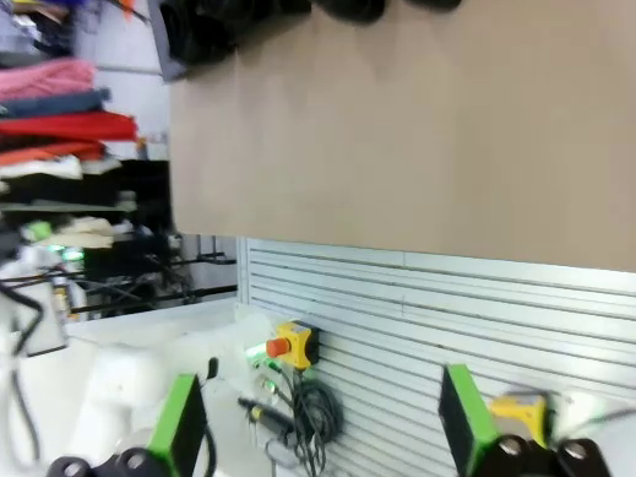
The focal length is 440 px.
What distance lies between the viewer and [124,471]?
0.09 meters

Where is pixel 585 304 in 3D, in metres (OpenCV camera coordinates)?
(0.345, 0.083, 0.501)

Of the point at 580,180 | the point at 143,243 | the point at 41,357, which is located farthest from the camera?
the point at 143,243

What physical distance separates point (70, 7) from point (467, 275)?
509.2 cm

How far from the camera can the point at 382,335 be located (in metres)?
0.77

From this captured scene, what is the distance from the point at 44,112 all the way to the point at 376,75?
1.79m

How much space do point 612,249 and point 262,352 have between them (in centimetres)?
75.0

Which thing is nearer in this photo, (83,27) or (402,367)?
(402,367)

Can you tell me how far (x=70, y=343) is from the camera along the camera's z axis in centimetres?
101.2

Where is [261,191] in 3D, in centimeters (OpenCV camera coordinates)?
(-9.9, -8.2, 77.7)

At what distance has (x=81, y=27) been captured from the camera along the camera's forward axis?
4.51m

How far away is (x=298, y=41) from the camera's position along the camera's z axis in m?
0.67

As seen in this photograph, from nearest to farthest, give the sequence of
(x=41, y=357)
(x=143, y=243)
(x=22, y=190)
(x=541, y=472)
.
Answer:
(x=541, y=472) < (x=41, y=357) < (x=22, y=190) < (x=143, y=243)

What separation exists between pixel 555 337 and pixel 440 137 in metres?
0.31

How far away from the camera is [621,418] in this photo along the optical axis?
0.44m

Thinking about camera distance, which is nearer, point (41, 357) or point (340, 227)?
point (340, 227)

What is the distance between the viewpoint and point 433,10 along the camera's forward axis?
1.587 feet

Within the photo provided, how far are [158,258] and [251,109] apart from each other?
2.57 meters

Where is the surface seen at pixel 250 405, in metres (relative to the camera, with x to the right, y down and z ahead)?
(-0.174, 0.430, 1.090)

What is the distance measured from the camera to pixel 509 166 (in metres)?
0.44

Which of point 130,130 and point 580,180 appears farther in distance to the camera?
point 130,130

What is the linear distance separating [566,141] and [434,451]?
0.56m

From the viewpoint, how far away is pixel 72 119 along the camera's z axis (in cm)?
176.3
